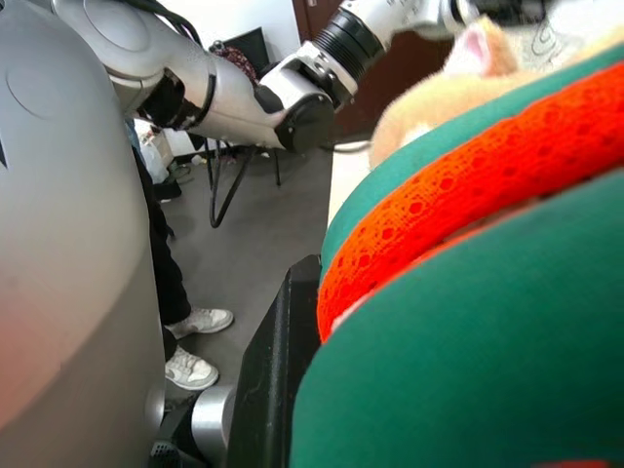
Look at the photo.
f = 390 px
the surface at (469, 304) depth estimate	0.052 m
distance from the surface at (205, 448) to the surface at (151, 73)	0.313 m
estimated 3D distance, the surface at (393, 222) to the surface at (371, 258)	0.007 m
camera range to the surface at (371, 258)	0.062 m
the surface at (267, 75) depth (from camera)	0.357 m
the surface at (623, 308)–the surface at (267, 75) distance	0.356 m
